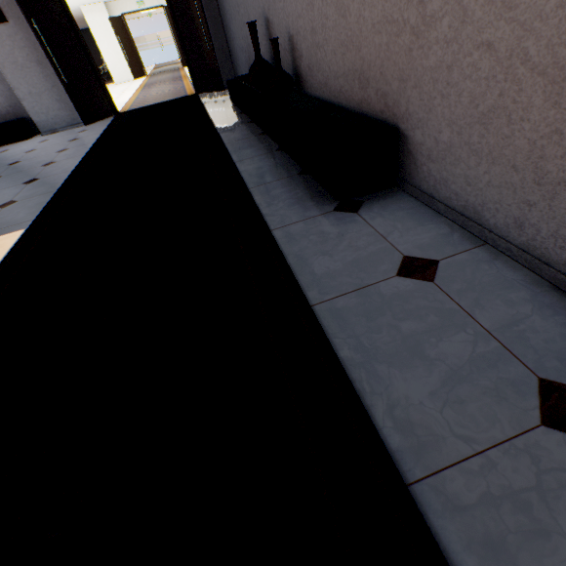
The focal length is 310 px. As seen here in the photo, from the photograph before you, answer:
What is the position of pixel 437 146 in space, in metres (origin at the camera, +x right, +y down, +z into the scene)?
(0.83, -0.73, 1.63)

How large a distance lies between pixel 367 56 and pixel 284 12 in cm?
173

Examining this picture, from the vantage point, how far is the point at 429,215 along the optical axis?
70.0 inches

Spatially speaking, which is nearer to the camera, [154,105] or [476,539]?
[476,539]

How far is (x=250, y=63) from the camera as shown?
526 centimetres

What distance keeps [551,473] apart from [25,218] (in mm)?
4011

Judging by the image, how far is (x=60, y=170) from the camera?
4218 millimetres

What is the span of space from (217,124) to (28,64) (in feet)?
15.2

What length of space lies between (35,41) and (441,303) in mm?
8477

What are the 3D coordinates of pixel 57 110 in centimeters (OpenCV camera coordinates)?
(-475, -364, 663)

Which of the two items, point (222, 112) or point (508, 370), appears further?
point (222, 112)

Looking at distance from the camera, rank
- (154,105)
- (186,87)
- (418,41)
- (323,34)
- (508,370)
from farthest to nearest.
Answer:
(186,87)
(154,105)
(323,34)
(418,41)
(508,370)

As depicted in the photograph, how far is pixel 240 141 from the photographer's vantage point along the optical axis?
3.66 m

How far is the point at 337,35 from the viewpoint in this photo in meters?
2.23

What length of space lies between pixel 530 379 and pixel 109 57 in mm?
20015

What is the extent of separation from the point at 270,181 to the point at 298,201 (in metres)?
0.49

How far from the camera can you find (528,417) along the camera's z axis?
906mm

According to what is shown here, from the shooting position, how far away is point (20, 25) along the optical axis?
227 inches

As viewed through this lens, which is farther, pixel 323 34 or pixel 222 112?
pixel 222 112

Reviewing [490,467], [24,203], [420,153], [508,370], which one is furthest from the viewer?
[24,203]

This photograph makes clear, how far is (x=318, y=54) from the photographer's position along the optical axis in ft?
8.60

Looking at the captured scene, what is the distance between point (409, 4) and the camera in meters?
1.48

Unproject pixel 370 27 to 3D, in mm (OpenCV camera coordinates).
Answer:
(533, -1547, 1830)
